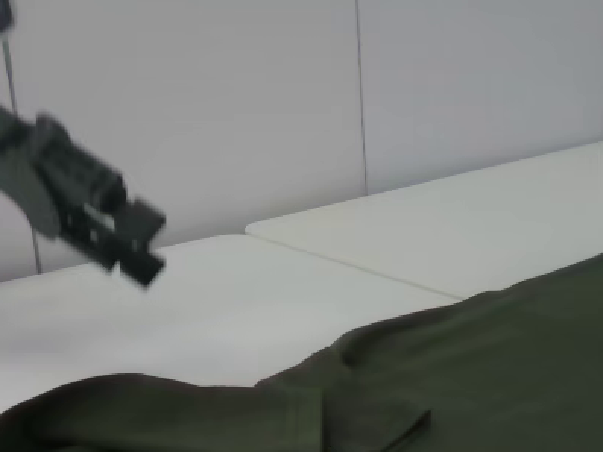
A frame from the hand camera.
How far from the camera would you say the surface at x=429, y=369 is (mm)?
542 millimeters
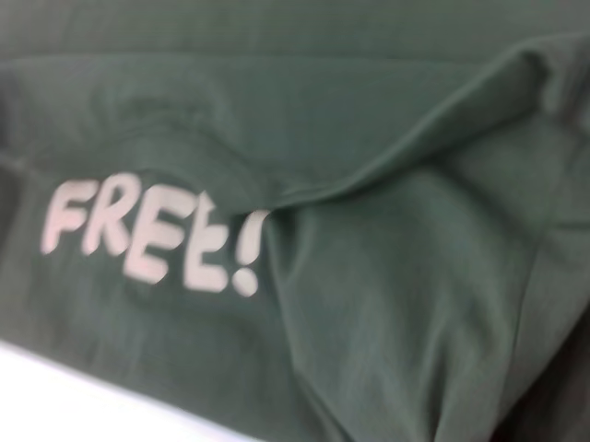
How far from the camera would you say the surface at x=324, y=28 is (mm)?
300 millimeters
